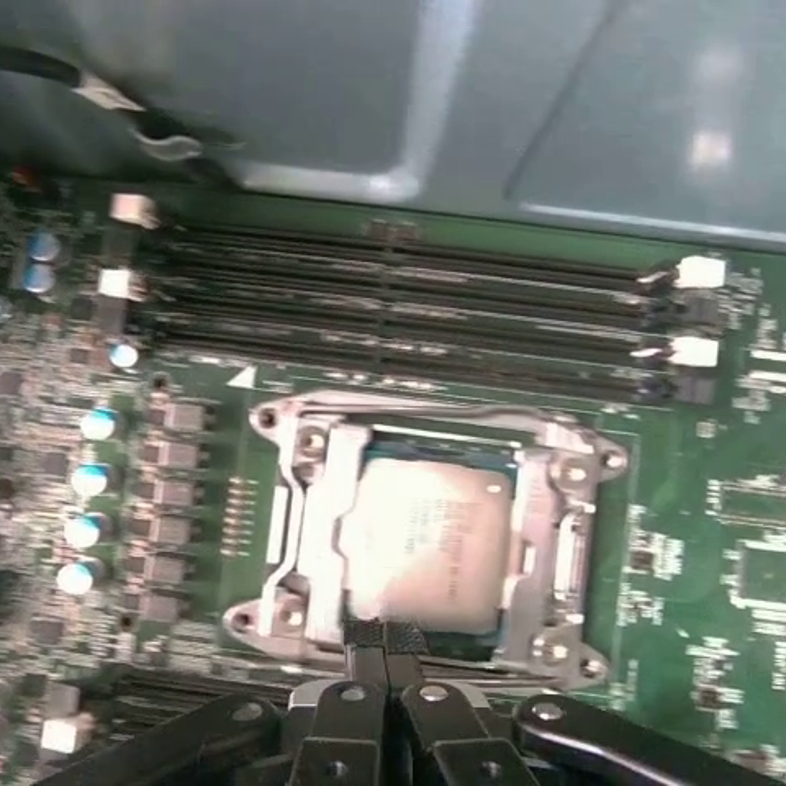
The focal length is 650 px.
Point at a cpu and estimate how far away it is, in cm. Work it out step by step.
Position in the image: (428, 539)
Endpoints: (341, 537), (507, 553)
Size in pixels = √((507 − 341)² + (553 − 537)²) = 167 px
Physical size ≈ 4.4 cm
Distance from the camera = focal length × physical size ÷ size in pixels = 650 × 4.4 ÷ 167 = 17.1 cm
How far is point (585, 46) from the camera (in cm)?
10.8
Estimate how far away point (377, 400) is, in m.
0.180
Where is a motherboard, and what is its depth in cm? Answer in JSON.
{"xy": [737, 542], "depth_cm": 17.7}
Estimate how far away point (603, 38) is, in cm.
10.5
